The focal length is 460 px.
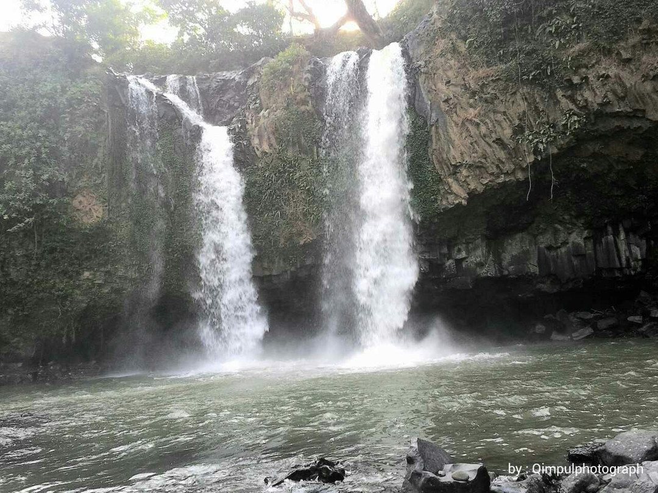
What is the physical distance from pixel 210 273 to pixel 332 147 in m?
6.10

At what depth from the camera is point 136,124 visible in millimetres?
17078

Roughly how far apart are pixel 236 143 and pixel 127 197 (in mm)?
4284

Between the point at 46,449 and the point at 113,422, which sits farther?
the point at 113,422

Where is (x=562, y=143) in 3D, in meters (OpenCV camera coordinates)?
(6.26, -2.77, 12.29)

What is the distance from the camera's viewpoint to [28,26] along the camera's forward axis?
59.9 ft

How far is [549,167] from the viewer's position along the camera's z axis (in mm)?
12680

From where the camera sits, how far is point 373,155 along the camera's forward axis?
50.2 feet

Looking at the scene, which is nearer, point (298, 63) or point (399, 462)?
point (399, 462)

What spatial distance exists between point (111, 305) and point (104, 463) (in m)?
11.0

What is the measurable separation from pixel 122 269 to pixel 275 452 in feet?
39.8

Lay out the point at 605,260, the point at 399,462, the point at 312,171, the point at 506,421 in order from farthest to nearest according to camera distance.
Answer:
1. the point at 312,171
2. the point at 605,260
3. the point at 506,421
4. the point at 399,462

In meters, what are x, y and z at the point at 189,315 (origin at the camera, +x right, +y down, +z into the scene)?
(-4.89, 2.42, 16.05)

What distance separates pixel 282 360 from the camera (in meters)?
15.1

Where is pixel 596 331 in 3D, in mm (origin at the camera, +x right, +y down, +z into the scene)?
(7986, 2517, 13680)

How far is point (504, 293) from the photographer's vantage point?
14.5 meters

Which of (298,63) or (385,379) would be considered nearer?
(385,379)

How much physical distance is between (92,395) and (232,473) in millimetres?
7841

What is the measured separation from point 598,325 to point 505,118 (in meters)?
6.76

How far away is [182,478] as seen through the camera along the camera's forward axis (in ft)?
14.7

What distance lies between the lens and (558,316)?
14.5 meters

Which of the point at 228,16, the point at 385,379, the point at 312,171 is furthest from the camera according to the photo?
the point at 228,16

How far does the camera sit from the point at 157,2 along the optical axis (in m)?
25.5
